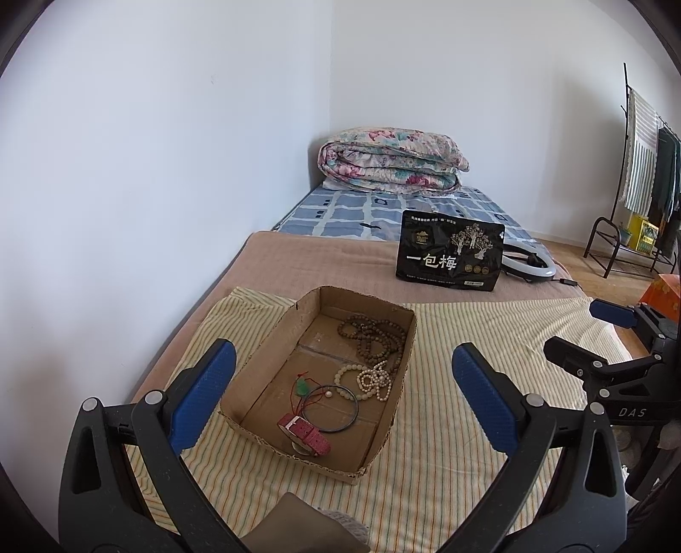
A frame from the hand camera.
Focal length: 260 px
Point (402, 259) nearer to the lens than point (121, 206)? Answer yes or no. no
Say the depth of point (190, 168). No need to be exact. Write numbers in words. forty-one centimetres
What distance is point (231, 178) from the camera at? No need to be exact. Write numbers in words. fifty-six centimetres
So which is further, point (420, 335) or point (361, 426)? point (420, 335)
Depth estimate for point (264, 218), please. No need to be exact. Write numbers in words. seventy-nine centimetres
